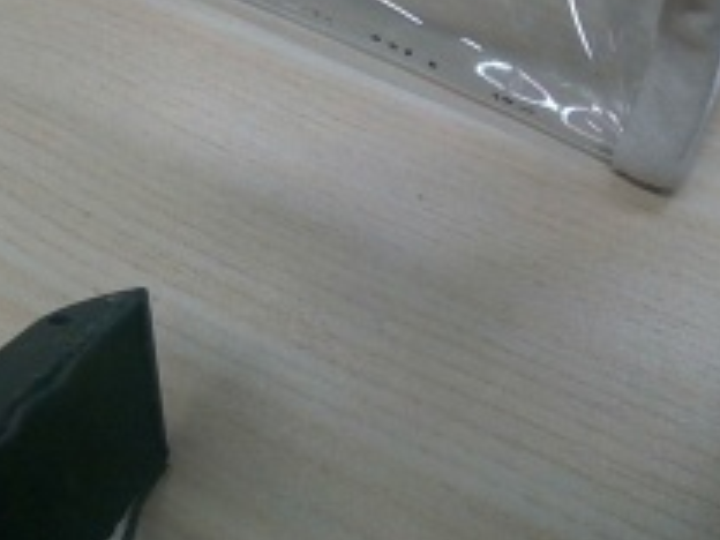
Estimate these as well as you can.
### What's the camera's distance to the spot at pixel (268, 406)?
103 millimeters.

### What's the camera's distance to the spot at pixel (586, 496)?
93 millimeters.

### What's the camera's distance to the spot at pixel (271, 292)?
111 millimeters.

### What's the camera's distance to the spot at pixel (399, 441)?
99 millimeters.

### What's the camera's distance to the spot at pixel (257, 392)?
104 millimeters.

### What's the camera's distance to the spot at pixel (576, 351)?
102 millimeters.

